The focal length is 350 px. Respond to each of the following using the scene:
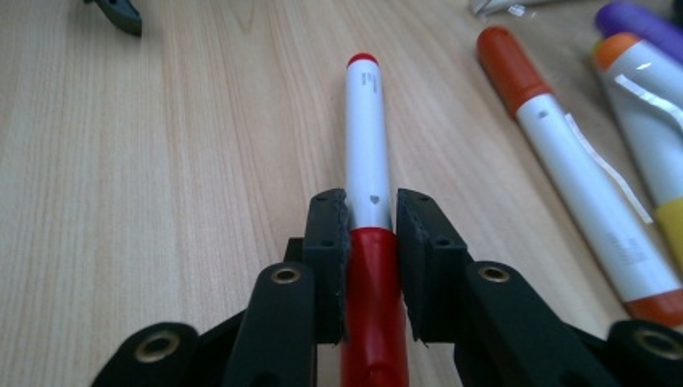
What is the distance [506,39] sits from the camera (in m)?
0.158

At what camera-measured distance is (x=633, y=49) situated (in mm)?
135

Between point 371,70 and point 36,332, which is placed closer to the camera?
point 36,332

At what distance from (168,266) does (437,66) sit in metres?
0.145

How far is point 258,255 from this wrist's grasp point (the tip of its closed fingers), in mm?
41

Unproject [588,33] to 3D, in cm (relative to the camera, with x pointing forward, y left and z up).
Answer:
(18.4, -13.1, 8.5)

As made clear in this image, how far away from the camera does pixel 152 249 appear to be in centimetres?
12.1

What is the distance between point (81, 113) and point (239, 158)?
0.073m

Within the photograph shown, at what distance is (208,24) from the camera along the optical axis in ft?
0.584

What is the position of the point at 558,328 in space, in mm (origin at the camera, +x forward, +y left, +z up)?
(53, -33, -20)

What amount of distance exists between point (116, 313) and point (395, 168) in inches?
4.28

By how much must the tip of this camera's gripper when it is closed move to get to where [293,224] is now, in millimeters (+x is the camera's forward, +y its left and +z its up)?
(15, 26, -5)

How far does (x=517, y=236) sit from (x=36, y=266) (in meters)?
0.167

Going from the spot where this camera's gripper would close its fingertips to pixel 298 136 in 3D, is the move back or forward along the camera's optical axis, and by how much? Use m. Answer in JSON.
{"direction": "forward", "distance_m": 0.034}

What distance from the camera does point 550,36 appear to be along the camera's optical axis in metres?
0.181

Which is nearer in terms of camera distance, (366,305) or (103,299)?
(366,305)

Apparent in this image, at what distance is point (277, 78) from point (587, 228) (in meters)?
0.138

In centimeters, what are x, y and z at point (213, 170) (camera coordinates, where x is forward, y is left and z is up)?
(13.7, 5.0, 0.9)

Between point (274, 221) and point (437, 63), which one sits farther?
point (437, 63)

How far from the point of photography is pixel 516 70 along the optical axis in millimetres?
149

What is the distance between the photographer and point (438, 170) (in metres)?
0.140

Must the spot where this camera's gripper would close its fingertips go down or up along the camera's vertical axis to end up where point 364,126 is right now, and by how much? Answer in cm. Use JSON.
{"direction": "up", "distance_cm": 2.9}

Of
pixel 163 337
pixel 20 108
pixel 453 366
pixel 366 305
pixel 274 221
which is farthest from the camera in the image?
pixel 20 108

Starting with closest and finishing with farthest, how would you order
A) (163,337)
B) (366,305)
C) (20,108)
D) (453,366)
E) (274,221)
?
1. (163,337)
2. (366,305)
3. (453,366)
4. (274,221)
5. (20,108)

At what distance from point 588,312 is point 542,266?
0.019 m

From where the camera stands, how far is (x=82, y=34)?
0.171 m

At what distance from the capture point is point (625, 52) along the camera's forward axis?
0.136 metres
